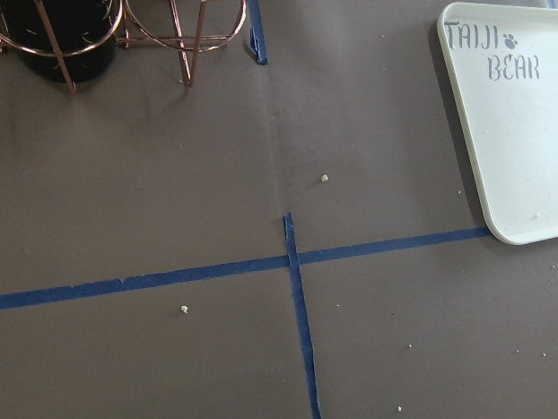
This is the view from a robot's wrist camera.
Could you tell me how far apart the spot at <342, 393> and the spot at <532, 292> really are?
[A] 4 inches [B] 40 inches [C] 19 inches [D] 9 inches
=> D
Depth reading at the spot at <158, 95>?
[A] 6 inches [B] 3 inches [C] 13 inches
=> C
How far does the spot at <342, 393> lie from the point of view of this shot?
[A] 13 inches [B] 34 inches [C] 55 inches [D] 21 inches
=> A
Depth reading at the spot at <300, 51>?
[A] 15 inches [B] 5 inches [C] 26 inches [D] 9 inches
=> A
Need depth of the spot at <281, 278> from the camera.
[A] 19 inches [B] 9 inches [C] 28 inches [D] 14 inches
=> D
